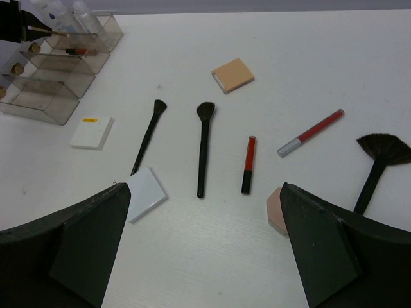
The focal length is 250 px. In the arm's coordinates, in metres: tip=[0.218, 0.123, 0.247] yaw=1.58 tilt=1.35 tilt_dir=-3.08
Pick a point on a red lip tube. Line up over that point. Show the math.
Red lip tube: pixel (248, 164)
Going straight down, the gripper lands at: (245, 247)
Gap right in the picture ~ 0.015 m
Gap up in the picture ~ 0.129 m
Picture right, in the arm's axes = (cos(yaw), sin(yaw)) = (cos(1.58), sin(1.58)) = (-0.009, 1.000)
Picture up, in the arm's axes = (-sin(yaw), cos(yaw)) = (-1.000, -0.009)
Move = gap right * picture right + gap up * picture up = 0.015 * (-0.009, 1.000) + 0.129 * (-1.000, -0.009) = (-0.129, 0.014) m
Target = tip + move = (0.218, 0.123) + (-0.129, 0.014) = (0.089, 0.137) m
Distance to move = sqrt((-0.129)**2 + 0.014**2) = 0.130 m
Already lined up (within 0.02 m)? 0.130 >= 0.02, so no
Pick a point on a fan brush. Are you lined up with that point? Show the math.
Fan brush: pixel (382, 157)
Going straight down, the gripper lands at: (245, 247)
Gap right in the picture ~ 0.210 m
Gap up in the picture ~ 0.118 m
Picture right, in the arm's axes = (cos(yaw), sin(yaw)) = (cos(1.58), sin(1.58)) = (-0.009, 1.000)
Picture up, in the arm's axes = (-sin(yaw), cos(yaw)) = (-1.000, -0.009)
Move = gap right * picture right + gap up * picture up = 0.210 * (-0.009, 1.000) + 0.118 * (-1.000, -0.009) = (-0.120, 0.209) m
Target = tip + move = (0.218, 0.123) + (-0.120, 0.209) = (0.098, 0.332) m
Distance to move = sqrt((-0.120)**2 + 0.209**2) = 0.241 m
Lined up (within 0.02 m)? 0.241 >= 0.02, so no
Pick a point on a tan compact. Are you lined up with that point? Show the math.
Tan compact: pixel (232, 75)
Going straight down, the gripper lands at: (245, 247)
Gap right in the picture ~ -0.001 m
Gap up in the picture ~ 0.331 m
Picture right, in the arm's axes = (cos(yaw), sin(yaw)) = (cos(1.58), sin(1.58)) = (-0.009, 1.000)
Picture up, in the arm's axes = (-sin(yaw), cos(yaw)) = (-1.000, -0.009)
Move = gap right * picture right + gap up * picture up = -0.001 * (-0.009, 1.000) + 0.331 * (-1.000, -0.009) = (-0.331, -0.004) m
Target = tip + move = (0.218, 0.123) + (-0.331, -0.004) = (-0.113, 0.119) m
Distance to move = sqrt((-0.331)**2 + (-0.004)**2) = 0.331 m
Lined up (within 0.02 m)? 0.331 >= 0.02, so no
